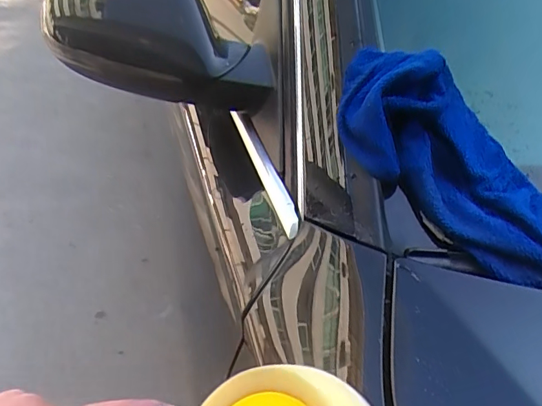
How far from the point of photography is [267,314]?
0.452 meters

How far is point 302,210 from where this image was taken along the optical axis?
1.392 feet

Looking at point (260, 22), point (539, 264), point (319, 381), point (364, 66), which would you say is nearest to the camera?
point (319, 381)

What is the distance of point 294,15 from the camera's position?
455 millimetres

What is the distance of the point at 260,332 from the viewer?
0.468 metres

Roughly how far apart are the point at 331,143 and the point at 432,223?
0.368ft

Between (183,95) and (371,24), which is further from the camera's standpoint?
(183,95)

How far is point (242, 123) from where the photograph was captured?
0.595 metres

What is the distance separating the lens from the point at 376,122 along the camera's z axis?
38.8 cm

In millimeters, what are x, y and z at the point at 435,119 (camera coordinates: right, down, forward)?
(136, -69, 392)

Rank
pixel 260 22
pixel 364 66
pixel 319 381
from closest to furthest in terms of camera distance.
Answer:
1. pixel 319 381
2. pixel 364 66
3. pixel 260 22

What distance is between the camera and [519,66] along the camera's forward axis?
0.479 metres

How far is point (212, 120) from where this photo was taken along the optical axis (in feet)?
2.061

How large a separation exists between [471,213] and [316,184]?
0.132 metres

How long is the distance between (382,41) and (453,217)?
0.187 m

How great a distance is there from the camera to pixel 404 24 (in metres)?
0.470

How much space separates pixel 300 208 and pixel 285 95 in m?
0.121

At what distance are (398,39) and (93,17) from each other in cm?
49.8

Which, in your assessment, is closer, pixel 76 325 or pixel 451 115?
pixel 451 115

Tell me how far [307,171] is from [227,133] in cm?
24.6

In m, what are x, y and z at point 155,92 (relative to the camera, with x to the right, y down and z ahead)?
(-0.141, -0.135, 0.602)

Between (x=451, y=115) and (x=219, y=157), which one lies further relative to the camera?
(x=219, y=157)

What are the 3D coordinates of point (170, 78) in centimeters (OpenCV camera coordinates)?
(-11.9, -14.8, 58.3)
